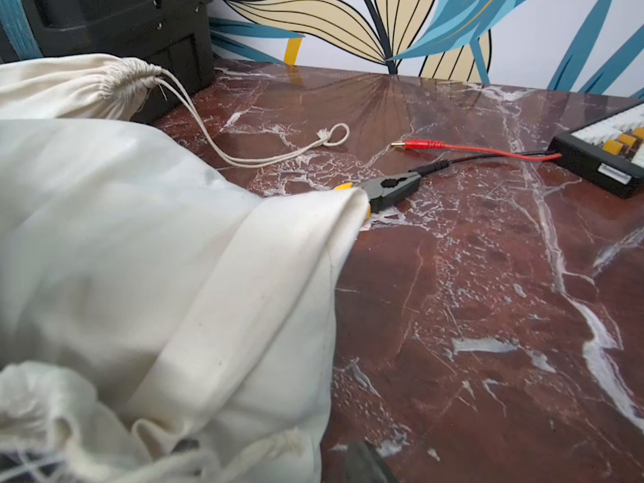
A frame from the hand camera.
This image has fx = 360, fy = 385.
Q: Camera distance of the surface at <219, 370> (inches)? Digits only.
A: 3.7
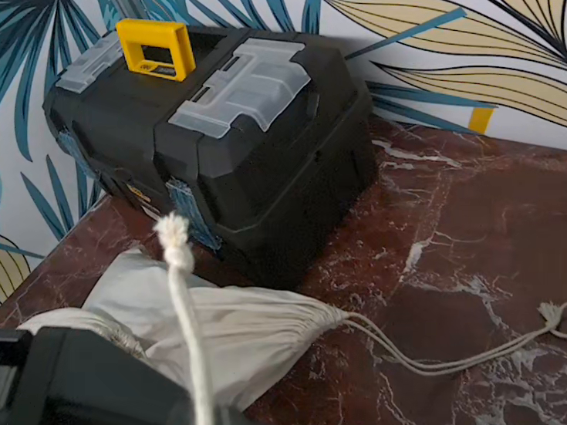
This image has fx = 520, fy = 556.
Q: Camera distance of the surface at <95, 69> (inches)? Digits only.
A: 25.1
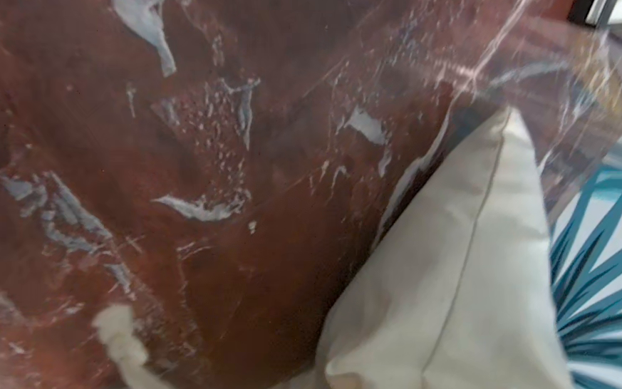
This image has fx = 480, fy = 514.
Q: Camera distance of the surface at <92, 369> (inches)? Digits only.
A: 6.3
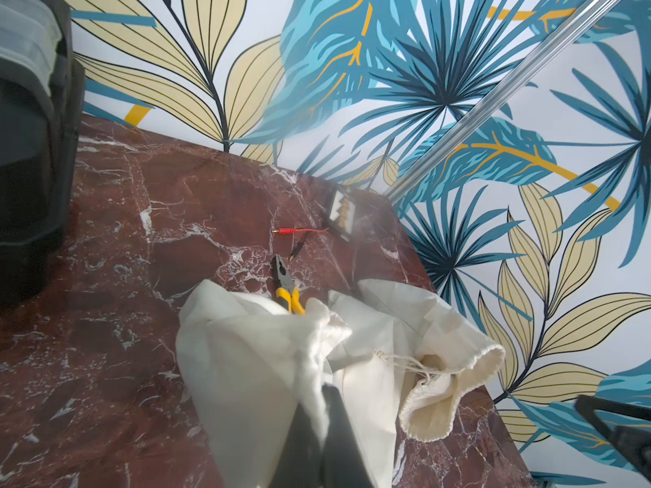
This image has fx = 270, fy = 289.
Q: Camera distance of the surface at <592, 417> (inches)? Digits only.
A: 10.7
